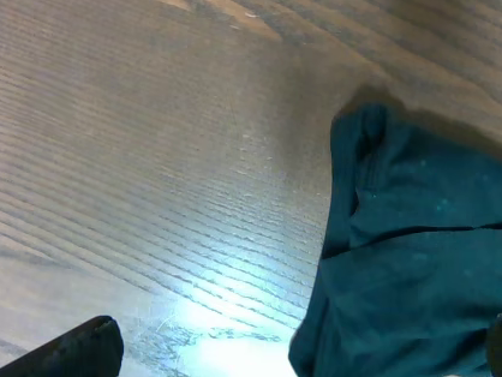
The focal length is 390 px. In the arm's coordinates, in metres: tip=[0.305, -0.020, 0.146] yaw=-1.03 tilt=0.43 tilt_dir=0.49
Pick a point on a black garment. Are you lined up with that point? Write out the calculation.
Black garment: at (461, 244)
Going straight down, the gripper lands at: (299, 244)
Gap right in the image ~ 0.103 m
Gap up in the image ~ 0.001 m
Image right, in the arm's axes = (cos(yaw), sin(yaw)) = (cos(-1.03), sin(-1.03)) = (0.515, -0.857)
Image up, in the arm's axes = (-sin(yaw), cos(yaw)) = (0.857, 0.515)
Move = gap right * image right + gap up * image up = 0.103 * (0.515, -0.857) + 0.001 * (0.857, 0.515) = (0.054, -0.088) m
Goal = tip + move = (0.305, -0.020) + (0.054, -0.088) = (0.359, -0.108) m
Length of the move = sqrt(0.054**2 + (-0.088)**2) = 0.103 m
Lined up (within 0.02 m)? 0.103 >= 0.02, so no
